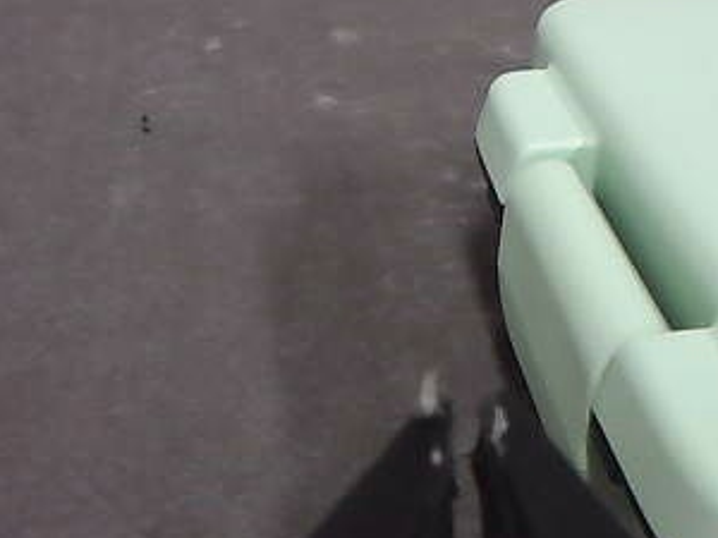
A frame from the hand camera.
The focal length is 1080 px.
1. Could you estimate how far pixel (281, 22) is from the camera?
548 millimeters
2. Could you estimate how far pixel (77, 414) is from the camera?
318 millimeters
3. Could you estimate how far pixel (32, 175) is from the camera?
426 millimeters
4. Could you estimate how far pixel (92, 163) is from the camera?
432 millimeters
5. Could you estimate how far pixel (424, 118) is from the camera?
459 millimeters
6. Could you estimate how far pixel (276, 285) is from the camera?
364 millimeters
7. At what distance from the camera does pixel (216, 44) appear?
525 millimeters
